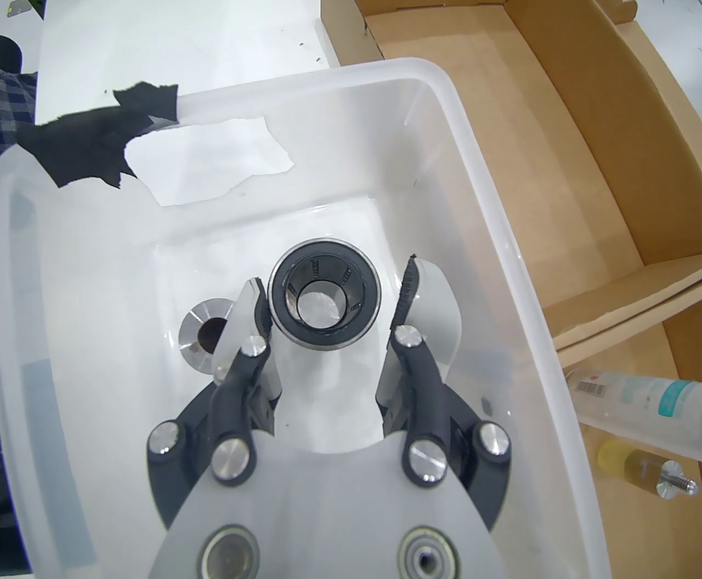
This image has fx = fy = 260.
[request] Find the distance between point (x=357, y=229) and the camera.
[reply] About 20.0 centimeters from the camera.
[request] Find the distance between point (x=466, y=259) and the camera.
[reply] About 11.7 centimeters from the camera.
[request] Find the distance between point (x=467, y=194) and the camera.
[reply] About 10.7 centimeters from the camera.
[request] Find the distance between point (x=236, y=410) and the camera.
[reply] About 6.8 centimeters from the camera.
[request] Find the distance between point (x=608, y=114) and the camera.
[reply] About 20.2 centimeters from the camera.
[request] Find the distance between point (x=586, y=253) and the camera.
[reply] About 20.4 centimeters from the camera.
